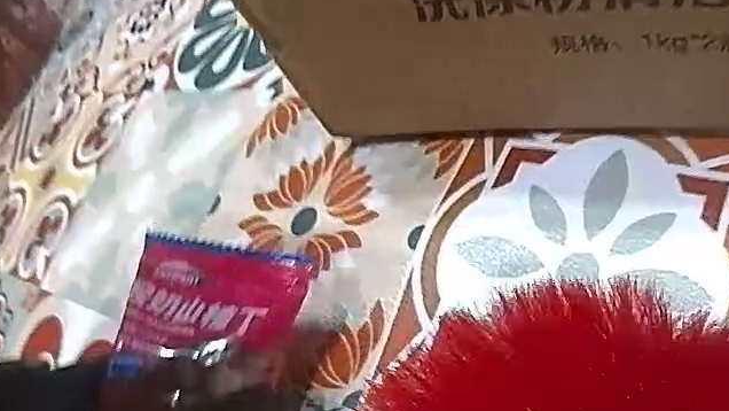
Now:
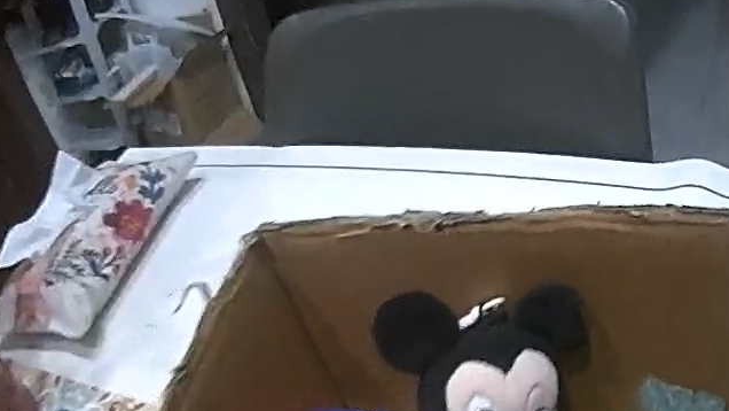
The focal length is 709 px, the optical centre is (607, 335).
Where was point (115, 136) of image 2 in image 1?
out of view
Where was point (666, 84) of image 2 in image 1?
out of view
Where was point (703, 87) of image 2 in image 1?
out of view
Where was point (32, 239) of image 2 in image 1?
out of view
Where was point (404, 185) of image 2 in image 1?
out of view
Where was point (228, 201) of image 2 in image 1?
out of view
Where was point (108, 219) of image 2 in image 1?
out of view
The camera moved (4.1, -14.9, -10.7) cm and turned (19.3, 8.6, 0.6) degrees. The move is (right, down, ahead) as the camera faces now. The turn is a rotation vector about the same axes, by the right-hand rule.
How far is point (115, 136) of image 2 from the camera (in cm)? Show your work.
In image 1: out of view, so can't triangulate
Depth ≈ 151.9 cm
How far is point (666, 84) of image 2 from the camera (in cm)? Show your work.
In image 1: out of view, so can't triangulate
Depth ≈ 207.0 cm
